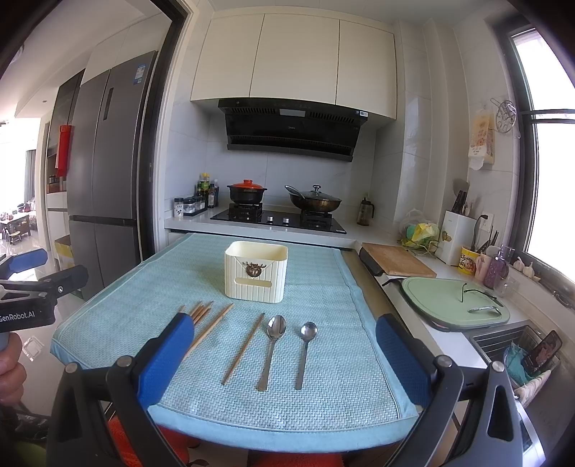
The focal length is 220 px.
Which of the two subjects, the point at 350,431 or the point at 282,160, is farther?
the point at 282,160

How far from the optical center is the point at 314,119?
4.010 feet

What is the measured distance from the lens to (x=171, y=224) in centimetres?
109.9

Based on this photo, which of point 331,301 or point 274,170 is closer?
point 331,301

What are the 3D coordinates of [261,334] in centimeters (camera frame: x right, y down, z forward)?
(-4.9, 18.9, 45.9)

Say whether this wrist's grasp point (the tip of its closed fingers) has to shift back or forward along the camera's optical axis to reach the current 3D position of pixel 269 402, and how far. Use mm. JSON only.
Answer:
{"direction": "forward", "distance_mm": 161}

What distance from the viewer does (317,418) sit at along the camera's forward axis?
0.27m

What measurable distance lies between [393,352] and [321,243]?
1.01 metres

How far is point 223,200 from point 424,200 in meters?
1.40

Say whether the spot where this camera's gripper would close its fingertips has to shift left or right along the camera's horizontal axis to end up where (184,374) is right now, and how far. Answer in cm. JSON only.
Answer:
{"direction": "left", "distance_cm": 17.5}

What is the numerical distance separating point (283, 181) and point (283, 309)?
3.929 feet

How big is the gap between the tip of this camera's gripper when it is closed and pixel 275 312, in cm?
43.3

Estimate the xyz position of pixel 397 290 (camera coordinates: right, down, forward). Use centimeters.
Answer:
(32.6, 12.0, 56.7)

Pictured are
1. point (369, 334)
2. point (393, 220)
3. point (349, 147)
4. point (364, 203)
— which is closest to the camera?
point (369, 334)

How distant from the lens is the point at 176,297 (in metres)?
0.54

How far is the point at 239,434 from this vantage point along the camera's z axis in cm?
23.2

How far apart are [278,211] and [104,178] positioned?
4.076 feet

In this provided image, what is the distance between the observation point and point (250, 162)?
1533 millimetres

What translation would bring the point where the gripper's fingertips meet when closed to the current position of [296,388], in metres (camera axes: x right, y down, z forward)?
(0.020, 0.204, 0.194)

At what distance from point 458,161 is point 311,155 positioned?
0.97 meters

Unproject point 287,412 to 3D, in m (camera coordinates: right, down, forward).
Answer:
(0.005, 0.254, 0.275)

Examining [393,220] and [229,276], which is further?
[393,220]

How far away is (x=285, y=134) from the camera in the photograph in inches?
52.09

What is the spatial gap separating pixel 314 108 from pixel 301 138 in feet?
0.95

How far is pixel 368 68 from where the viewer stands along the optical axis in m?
0.94

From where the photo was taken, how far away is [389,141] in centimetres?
117.0

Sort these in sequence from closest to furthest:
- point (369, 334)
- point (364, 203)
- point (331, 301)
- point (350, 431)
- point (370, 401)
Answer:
point (350, 431), point (370, 401), point (369, 334), point (331, 301), point (364, 203)
